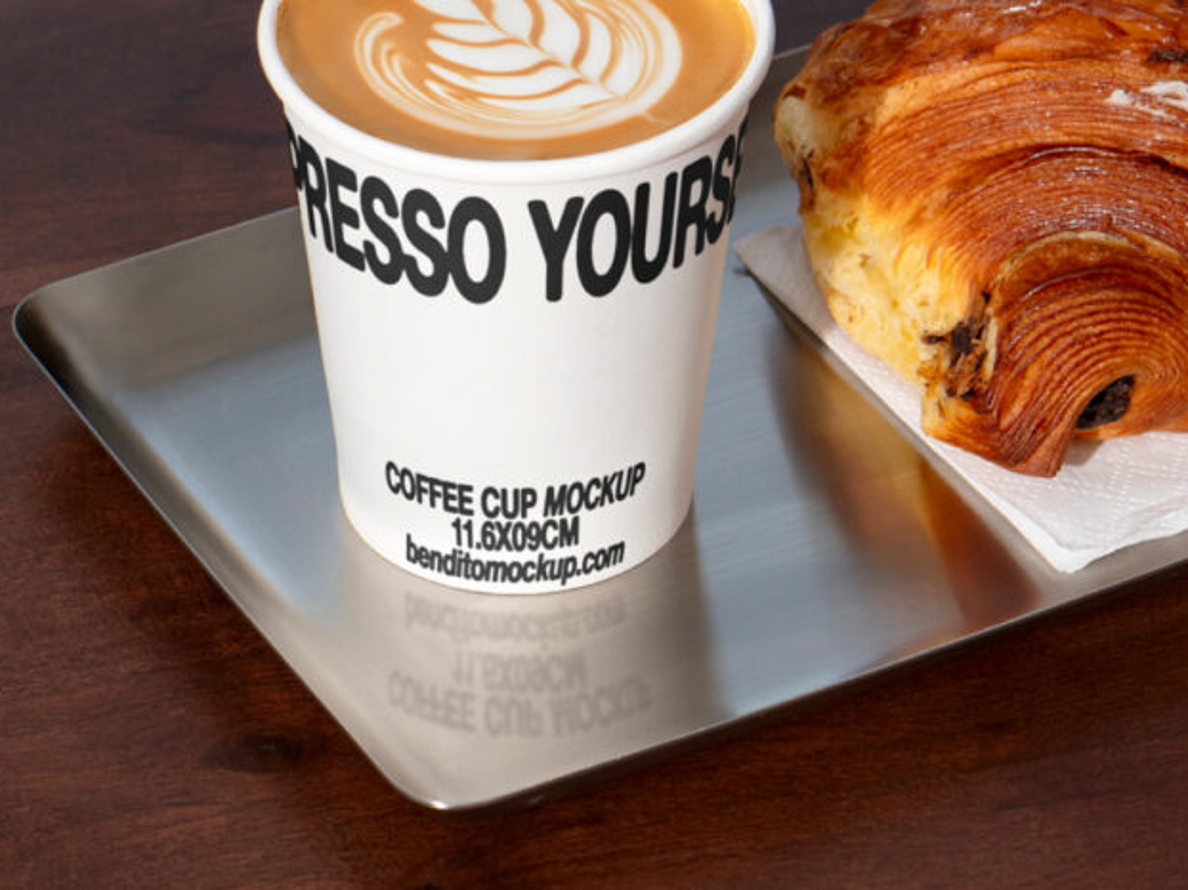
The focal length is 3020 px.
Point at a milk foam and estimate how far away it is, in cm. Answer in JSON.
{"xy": [520, 48], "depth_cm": 53.9}
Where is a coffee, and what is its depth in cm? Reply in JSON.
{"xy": [512, 35], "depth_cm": 54.3}
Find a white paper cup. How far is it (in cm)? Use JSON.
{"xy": [516, 308], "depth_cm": 52.0}
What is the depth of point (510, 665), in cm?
55.0
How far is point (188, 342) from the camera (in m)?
0.620
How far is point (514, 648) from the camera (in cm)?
55.5
